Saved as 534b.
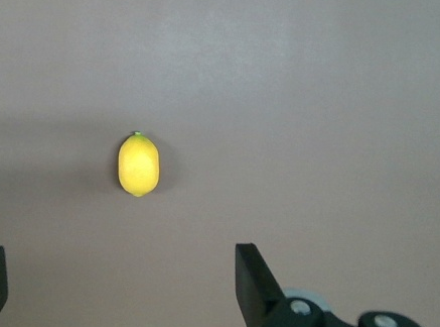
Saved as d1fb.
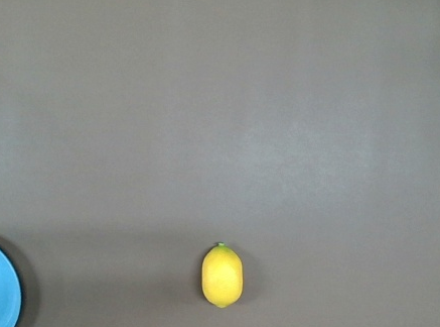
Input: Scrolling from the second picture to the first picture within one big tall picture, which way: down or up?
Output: down
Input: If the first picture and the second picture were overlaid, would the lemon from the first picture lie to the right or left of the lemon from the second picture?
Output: left
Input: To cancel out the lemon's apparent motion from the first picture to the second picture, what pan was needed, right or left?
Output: right
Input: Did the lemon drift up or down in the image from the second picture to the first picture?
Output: up
